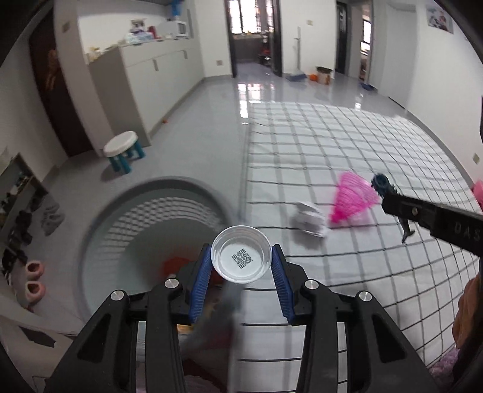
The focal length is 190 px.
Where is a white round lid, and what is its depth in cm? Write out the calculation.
Pixel: (240, 250)
Endpoints: (241, 225), (241, 283)
Apparent span = 283 - 225 = 58 px
Physical span ≈ 4.2 cm
Distance from the camera = focal length × physical span / apparent span = 190 × 4.2 / 58 = 13.8 cm
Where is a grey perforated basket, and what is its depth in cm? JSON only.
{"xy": [160, 220], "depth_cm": 32.9}
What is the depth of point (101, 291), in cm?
20.7
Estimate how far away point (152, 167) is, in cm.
110.5
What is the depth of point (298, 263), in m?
0.196
